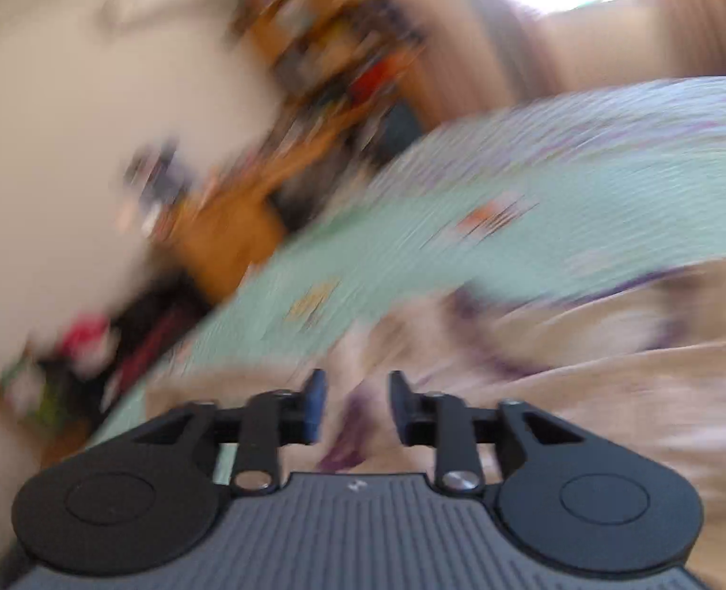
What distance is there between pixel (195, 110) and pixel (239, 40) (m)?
0.78 meters
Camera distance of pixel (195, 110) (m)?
1.81 meters
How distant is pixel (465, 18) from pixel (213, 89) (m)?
1.64 meters
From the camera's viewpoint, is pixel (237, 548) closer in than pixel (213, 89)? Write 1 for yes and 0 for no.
1
